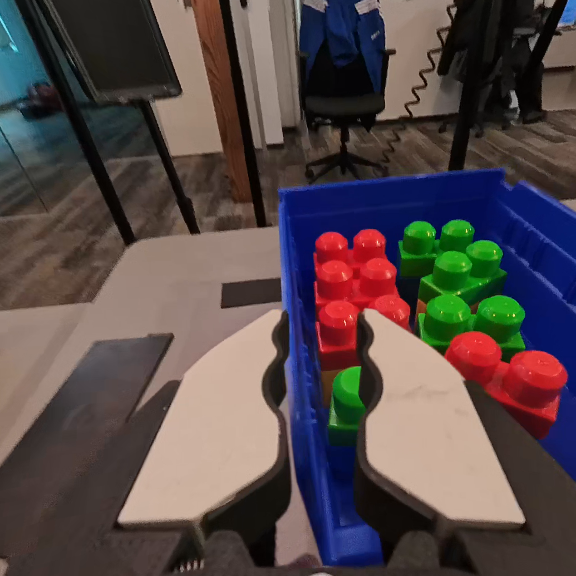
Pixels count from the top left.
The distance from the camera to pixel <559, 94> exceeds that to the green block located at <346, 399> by 429 cm.
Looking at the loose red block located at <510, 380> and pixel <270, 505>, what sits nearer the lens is pixel <270, 505>.
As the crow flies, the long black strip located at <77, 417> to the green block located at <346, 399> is 22 cm.
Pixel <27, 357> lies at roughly 49 cm from the camera.
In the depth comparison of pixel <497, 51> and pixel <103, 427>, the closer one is pixel <103, 427>.
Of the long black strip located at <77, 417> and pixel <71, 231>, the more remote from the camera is pixel <71, 231>.
